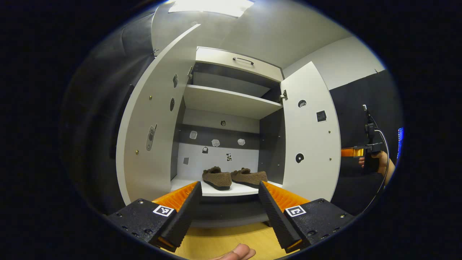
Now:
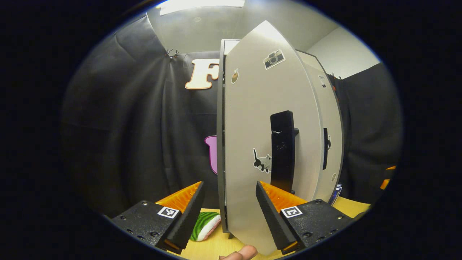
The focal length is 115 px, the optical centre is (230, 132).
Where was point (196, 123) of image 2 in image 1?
hidden
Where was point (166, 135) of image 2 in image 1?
hidden
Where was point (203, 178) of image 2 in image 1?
hidden
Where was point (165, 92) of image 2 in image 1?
hidden
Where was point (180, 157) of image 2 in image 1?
hidden
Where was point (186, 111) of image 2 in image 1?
hidden
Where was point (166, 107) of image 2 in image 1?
hidden
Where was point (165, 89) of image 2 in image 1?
hidden
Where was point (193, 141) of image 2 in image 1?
hidden
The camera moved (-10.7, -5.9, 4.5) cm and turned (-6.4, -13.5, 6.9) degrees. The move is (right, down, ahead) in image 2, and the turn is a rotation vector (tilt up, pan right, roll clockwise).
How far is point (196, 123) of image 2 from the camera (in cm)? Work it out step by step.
Same point in image 1: hidden, so can't triangulate
Depth ~ 68.2 cm
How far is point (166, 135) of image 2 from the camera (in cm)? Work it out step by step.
Same point in image 1: hidden, so can't triangulate
Depth ~ 63.2 cm
